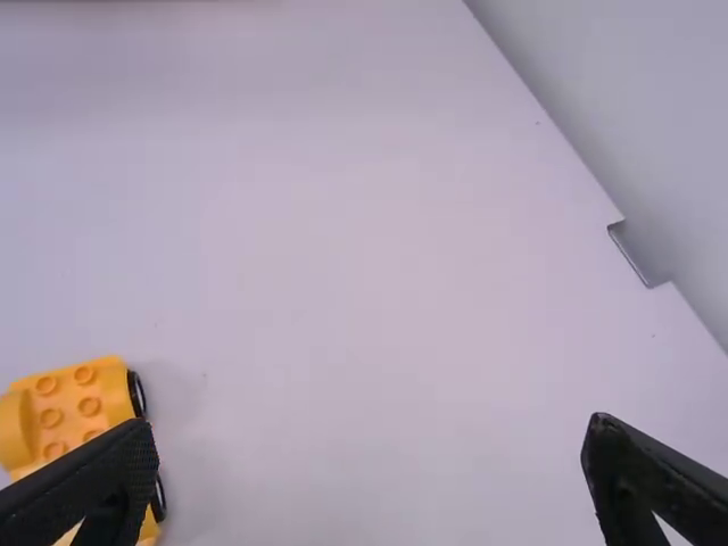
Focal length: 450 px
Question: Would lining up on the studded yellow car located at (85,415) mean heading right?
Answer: no

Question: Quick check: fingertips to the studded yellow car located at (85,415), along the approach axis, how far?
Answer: 87 mm

